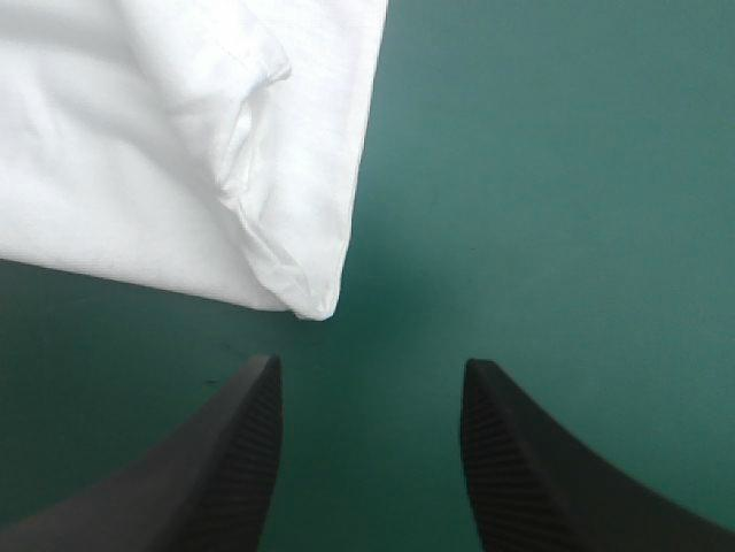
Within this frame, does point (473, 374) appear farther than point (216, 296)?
No

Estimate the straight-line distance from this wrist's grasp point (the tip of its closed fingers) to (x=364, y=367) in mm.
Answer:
102

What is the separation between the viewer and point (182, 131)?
216mm

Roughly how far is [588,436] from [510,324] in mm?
55

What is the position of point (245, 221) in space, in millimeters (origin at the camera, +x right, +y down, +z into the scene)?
(-47, -11, 218)

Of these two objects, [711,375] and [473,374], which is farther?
[711,375]

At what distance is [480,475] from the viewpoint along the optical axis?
0.105 metres

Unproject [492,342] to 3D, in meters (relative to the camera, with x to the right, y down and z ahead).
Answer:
(0.050, 0.037, 0.224)

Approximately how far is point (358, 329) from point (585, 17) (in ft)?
0.487

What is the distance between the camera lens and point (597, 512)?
6.8 centimetres

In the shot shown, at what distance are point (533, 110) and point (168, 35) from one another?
0.141 metres

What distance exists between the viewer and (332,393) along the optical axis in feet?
0.734

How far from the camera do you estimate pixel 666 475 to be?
23.0 centimetres

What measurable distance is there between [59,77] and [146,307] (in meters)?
0.091

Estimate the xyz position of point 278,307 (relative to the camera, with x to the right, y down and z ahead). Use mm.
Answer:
(-34, 23, 221)

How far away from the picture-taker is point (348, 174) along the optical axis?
8.61 inches

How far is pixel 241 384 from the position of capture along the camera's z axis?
103 millimetres

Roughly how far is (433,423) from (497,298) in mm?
56

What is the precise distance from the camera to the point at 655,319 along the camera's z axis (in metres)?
0.226

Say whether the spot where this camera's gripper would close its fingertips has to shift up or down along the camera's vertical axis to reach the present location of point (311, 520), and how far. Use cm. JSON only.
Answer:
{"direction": "down", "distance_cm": 7.5}

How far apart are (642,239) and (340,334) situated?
0.408 ft

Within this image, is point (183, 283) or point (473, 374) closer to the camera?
point (473, 374)

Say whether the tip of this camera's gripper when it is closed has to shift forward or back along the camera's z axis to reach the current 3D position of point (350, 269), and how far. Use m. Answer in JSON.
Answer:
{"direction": "forward", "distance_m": 0.099}

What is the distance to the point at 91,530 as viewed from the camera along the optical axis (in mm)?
61

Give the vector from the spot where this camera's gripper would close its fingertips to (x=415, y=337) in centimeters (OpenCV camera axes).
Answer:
(1.8, 0.3, 10.1)
